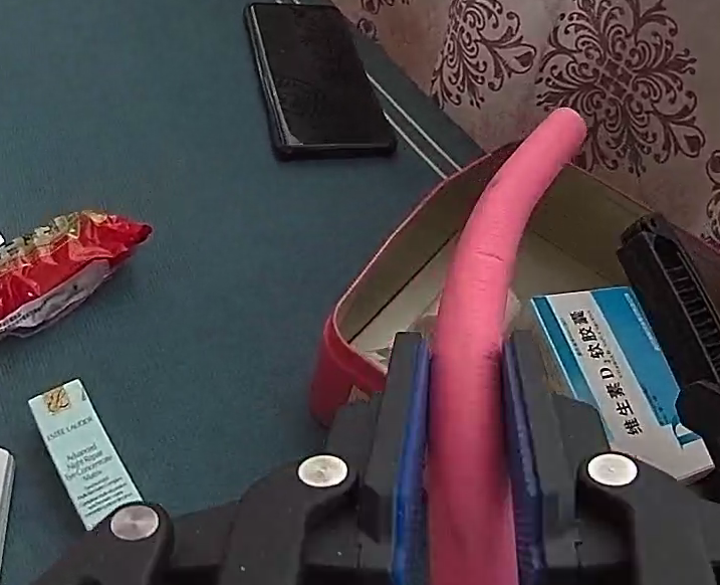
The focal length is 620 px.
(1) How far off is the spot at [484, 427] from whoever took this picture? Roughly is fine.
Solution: Approx. 11 centimeters
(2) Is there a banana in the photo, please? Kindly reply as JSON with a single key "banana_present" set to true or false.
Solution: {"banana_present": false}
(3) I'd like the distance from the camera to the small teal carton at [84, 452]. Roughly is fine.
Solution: Approx. 21 centimeters
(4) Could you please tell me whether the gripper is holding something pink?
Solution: Yes, the gripper is holding a long pink object between its jaws.
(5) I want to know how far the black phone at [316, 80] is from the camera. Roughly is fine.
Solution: Approx. 39 centimeters
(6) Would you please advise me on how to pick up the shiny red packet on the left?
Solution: Grip it gently so that you don't crush what's inside or burst the packet.
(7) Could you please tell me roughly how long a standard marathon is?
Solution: A standard marathon is about 42.2 kilometres, or 26.2 miles, long.
